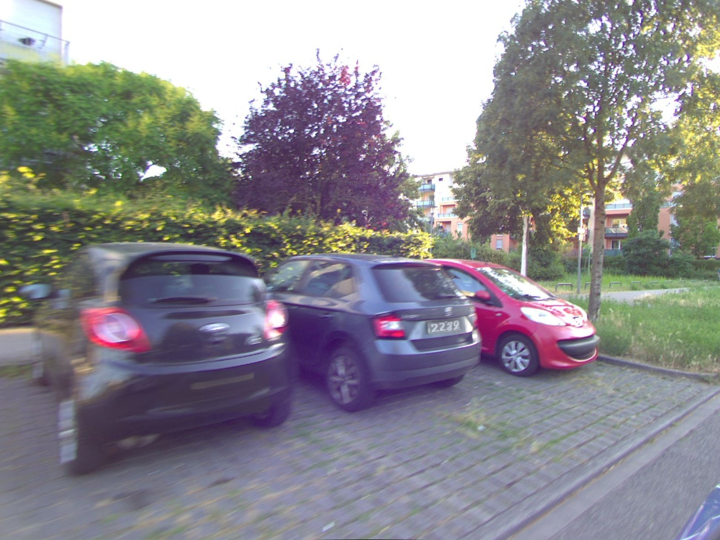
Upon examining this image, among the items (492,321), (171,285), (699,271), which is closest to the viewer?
(171,285)

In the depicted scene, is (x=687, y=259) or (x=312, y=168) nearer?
(x=312, y=168)

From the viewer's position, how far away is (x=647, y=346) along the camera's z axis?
6737 millimetres

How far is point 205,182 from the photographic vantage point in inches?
498

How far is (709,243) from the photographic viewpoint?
44.1 metres

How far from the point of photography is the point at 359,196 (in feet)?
44.4

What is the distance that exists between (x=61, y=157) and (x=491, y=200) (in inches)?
661

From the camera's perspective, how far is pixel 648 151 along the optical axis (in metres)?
6.93

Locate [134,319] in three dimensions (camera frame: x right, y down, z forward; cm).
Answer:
(-146, 31, 295)

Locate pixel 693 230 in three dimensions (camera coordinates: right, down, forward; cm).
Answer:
(3489, -400, 4574)

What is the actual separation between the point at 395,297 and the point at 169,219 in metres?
6.22

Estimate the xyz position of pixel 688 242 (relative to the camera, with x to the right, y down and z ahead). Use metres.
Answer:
(34.47, -2.79, 45.83)

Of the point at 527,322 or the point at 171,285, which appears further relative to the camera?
the point at 527,322

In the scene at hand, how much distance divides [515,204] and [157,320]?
63.6 ft

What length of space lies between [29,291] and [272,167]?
8626 millimetres

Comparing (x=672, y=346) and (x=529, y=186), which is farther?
(x=529, y=186)

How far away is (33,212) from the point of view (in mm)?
7391

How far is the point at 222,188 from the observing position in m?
14.2

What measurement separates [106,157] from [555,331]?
1072cm

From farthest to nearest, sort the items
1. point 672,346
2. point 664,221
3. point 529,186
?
point 664,221
point 529,186
point 672,346

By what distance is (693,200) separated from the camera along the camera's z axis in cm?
1659

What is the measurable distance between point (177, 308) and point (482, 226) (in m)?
21.0

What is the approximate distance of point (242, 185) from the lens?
13.5m
